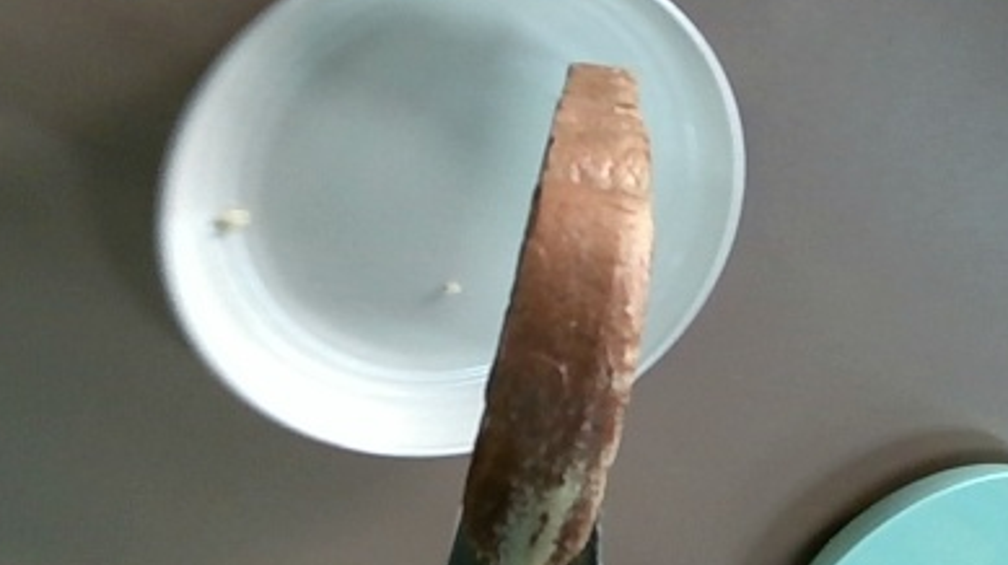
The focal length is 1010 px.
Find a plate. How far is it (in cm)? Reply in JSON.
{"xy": [353, 156], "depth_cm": 32.9}
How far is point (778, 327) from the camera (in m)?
0.443
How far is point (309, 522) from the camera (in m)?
0.409
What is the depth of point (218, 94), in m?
0.305
